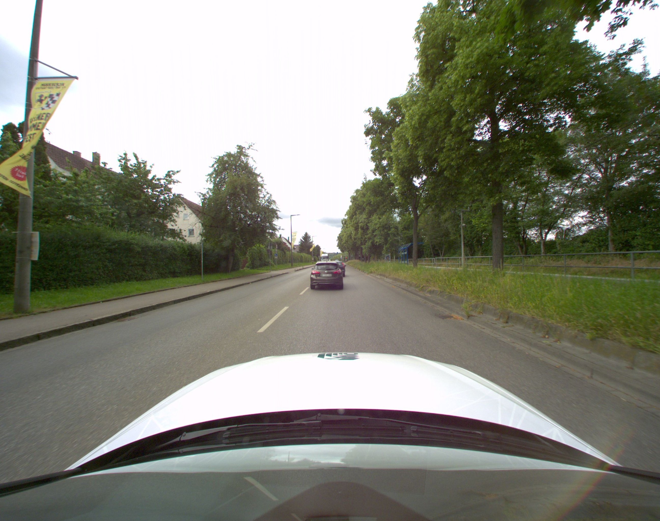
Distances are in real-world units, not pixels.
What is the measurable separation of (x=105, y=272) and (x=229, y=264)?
11.6 meters

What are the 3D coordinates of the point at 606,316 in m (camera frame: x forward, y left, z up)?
(3.58, -3.94, -0.83)

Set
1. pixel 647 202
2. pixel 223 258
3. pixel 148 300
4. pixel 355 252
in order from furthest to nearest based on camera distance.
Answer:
pixel 355 252 > pixel 223 258 > pixel 647 202 > pixel 148 300

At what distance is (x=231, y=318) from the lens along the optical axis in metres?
6.88

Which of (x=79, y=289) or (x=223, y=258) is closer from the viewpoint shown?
(x=79, y=289)

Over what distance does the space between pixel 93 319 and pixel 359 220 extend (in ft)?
124

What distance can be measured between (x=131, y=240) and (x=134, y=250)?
0.56m

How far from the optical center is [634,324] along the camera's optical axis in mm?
3261

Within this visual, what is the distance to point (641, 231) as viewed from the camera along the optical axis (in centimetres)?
1723

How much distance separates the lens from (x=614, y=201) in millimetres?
17896

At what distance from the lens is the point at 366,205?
1706 cm

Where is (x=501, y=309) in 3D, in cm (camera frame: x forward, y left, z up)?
(555, -376, -112)

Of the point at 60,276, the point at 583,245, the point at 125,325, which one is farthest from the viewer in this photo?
the point at 583,245

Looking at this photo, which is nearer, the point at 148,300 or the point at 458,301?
the point at 458,301

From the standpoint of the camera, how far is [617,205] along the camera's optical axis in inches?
706

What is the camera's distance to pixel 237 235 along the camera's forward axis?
28344mm

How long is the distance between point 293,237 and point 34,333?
154ft

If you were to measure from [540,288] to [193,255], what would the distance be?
22.8 metres

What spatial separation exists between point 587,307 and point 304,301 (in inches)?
295

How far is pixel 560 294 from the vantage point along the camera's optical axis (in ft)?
16.0

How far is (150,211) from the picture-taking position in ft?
62.4

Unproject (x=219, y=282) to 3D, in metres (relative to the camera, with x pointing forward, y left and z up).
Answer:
(18.00, 8.39, -1.68)

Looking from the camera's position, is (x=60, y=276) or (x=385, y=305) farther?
(x=60, y=276)
